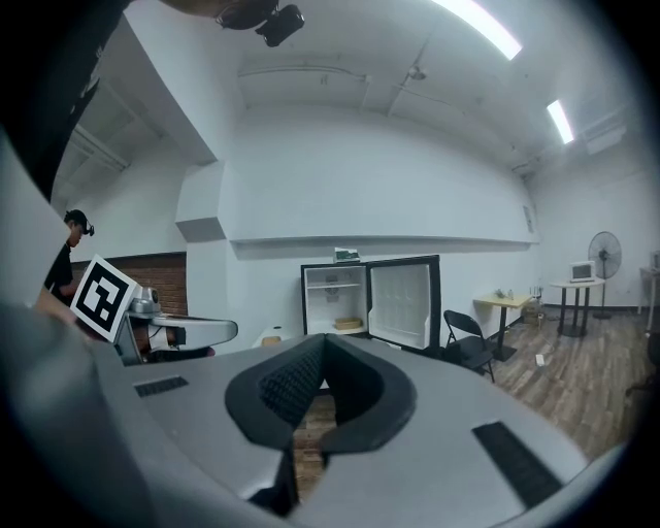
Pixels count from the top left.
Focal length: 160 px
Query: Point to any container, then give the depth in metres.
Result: (348,323), 0.96 m
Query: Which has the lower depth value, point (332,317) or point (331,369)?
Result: Of point (332,317) and point (331,369), the camera is closer to point (331,369).
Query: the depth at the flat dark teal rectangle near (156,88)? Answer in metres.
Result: I can't spot any flat dark teal rectangle.
